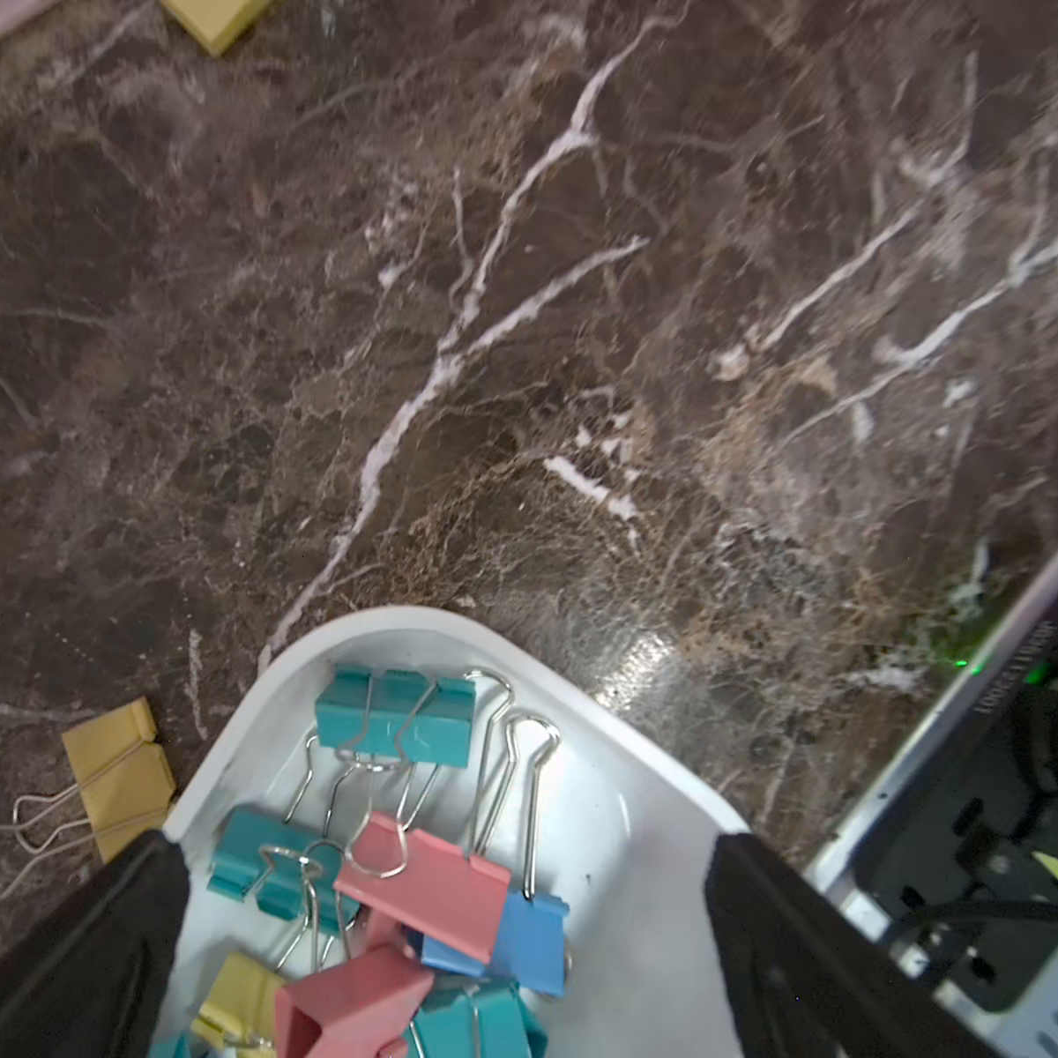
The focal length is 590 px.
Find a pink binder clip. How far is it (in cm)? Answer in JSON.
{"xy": [443, 890], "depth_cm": 18.5}
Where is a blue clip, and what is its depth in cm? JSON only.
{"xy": [368, 707], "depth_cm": 19.5}
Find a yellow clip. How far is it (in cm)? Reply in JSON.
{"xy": [238, 1011], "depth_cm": 19.6}
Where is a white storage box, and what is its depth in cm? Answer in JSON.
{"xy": [632, 817], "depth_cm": 21.6}
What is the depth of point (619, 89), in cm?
23.5
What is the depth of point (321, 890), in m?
0.196
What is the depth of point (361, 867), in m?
0.186
